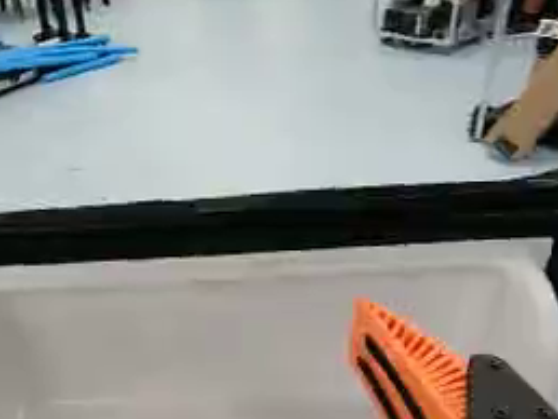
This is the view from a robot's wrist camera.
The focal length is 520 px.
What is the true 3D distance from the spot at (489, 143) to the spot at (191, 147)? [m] Around 1.18 meters
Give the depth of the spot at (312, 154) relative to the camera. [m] Around 2.22 meters
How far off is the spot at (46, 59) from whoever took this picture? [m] Around 3.22 meters
